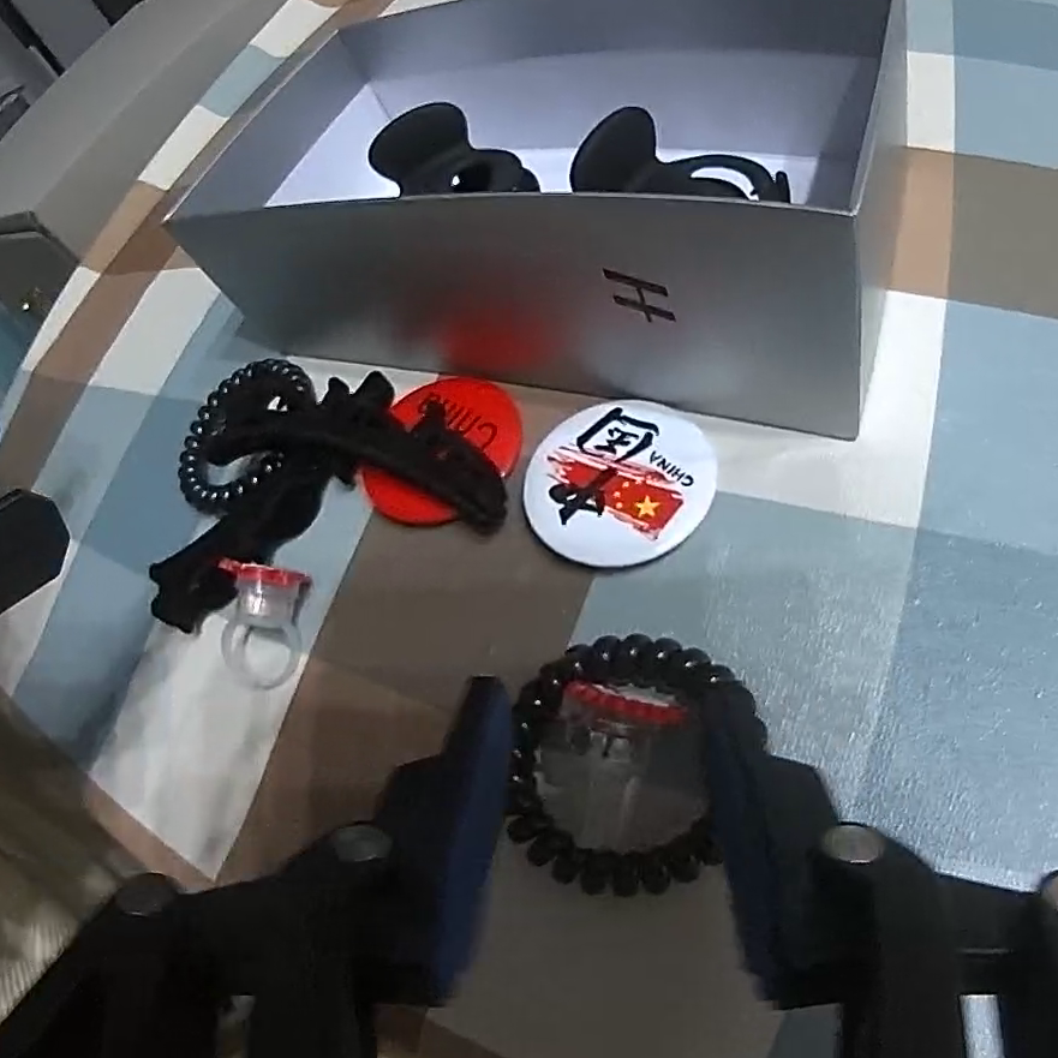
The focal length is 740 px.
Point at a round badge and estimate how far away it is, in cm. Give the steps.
Position in the image: (619, 484)
Edges: (525, 484), (716, 484)
Size in pixels = 716 - 525 = 191 px
Actual size ≈ 4.1 cm
Depth = focal length * actual size / size in pixels = 740 * 4.1 / 191 = 15.9 cm
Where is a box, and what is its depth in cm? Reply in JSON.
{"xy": [718, 305], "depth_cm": 13.0}
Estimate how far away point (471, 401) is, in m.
0.180
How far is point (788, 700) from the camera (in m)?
0.133
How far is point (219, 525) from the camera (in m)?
0.181
